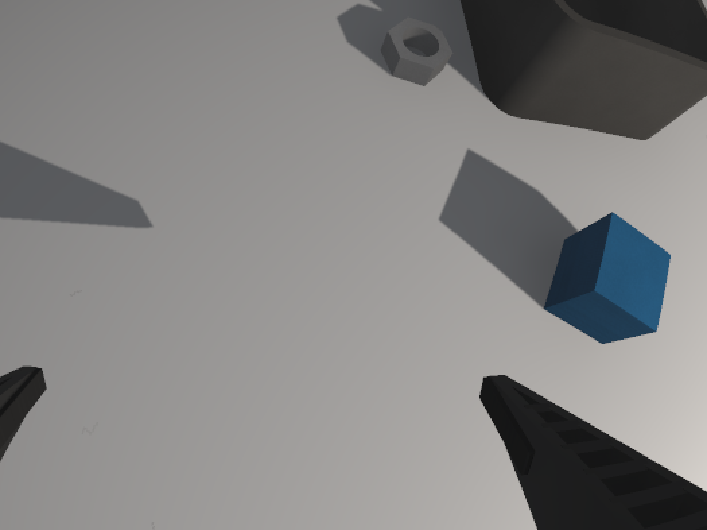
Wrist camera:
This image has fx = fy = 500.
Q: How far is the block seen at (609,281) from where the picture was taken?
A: approximately 6.4 inches
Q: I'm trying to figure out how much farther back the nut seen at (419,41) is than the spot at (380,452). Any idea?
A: approximately 1.8 inches
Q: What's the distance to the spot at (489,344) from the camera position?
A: approximately 7.2 inches
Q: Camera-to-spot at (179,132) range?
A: approximately 7.1 inches
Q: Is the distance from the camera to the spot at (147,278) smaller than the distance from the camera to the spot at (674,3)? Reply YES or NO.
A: YES
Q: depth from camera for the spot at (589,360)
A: approximately 7.5 inches
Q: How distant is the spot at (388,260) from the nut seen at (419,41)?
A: approximately 4.1 inches
